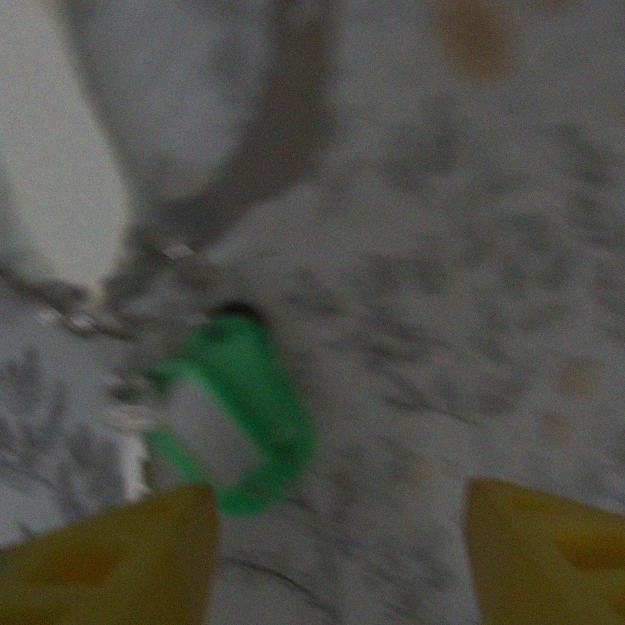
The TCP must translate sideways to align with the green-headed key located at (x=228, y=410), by 29 millimetres left.
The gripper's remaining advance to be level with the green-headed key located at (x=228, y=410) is 39 millimetres.
